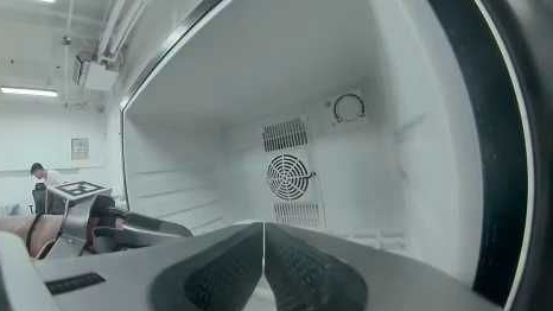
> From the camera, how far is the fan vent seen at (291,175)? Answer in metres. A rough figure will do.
Approximately 0.29 m
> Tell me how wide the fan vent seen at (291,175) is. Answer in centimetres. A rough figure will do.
Approximately 8 cm
